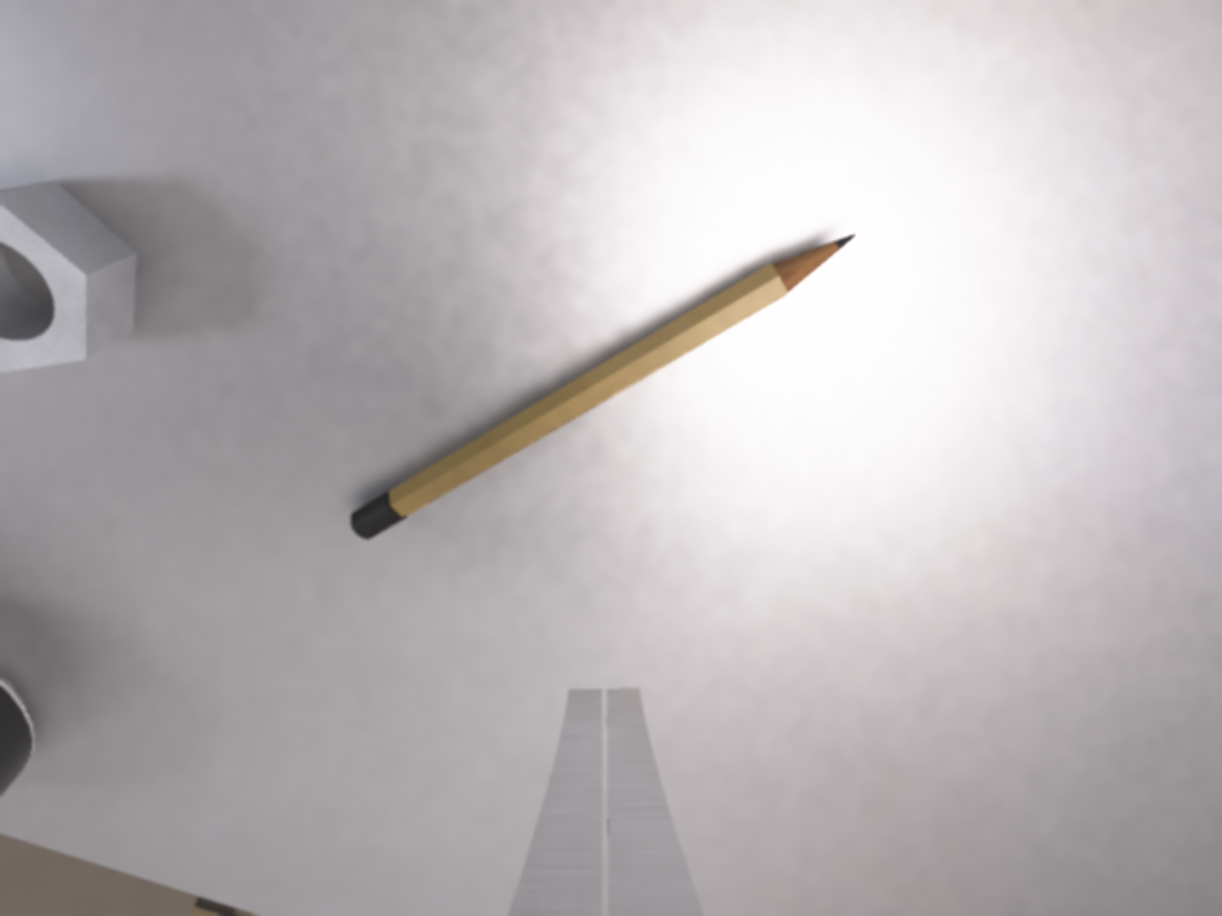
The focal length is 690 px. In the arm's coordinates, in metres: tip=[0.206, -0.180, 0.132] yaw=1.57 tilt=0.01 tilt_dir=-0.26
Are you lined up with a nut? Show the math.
Nut: pixel (73, 273)
Spot straight below the gripper: (603, 518)
Offset right in the image ~ -0.101 m
Offset up in the image ~ 0.071 m
Image right, in the arm's axes = (cos(yaw), sin(yaw)) = (cos(1.57), sin(1.57)) = (0.001, 1.000)
Image up, in the arm's axes = (-sin(yaw), cos(yaw)) = (-1.000, 0.001)
Move = offset right * image right + offset up * image up = -0.101 * (0.001, 1.000) + 0.071 * (-1.000, 0.001) = (-0.071, -0.101) m
New position = tip + move = (0.206, -0.180) + (-0.071, -0.101) = (0.135, -0.281) m
Length of the move = sqrt((-0.071)**2 + (-0.101)**2) = 0.123 m
Lined up (within 0.02 m)? 0.123 >= 0.02, so no
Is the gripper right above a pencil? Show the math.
Pencil: pixel (594, 388)
Spot straight below the gripper: (603, 518)
Offset right in the image ~ -0.002 m
Offset up in the image ~ 0.042 m
Image right, in the arm's axes = (cos(yaw), sin(yaw)) = (cos(1.57), sin(1.57)) = (0.001, 1.000)
Image up, in the arm's axes = (-sin(yaw), cos(yaw)) = (-1.000, 0.001)
Move = offset right * image right + offset up * image up = -0.002 * (0.001, 1.000) + 0.042 * (-1.000, 0.001) = (-0.042, -0.002) m
New position = tip + move = (0.206, -0.180) + (-0.042, -0.002) = (0.164, -0.182) m
Length of the move = sqrt((-0.042)**2 + (-0.002)**2) = 0.042 m
Lined up (within 0.02 m)? 0.042 >= 0.02, so no
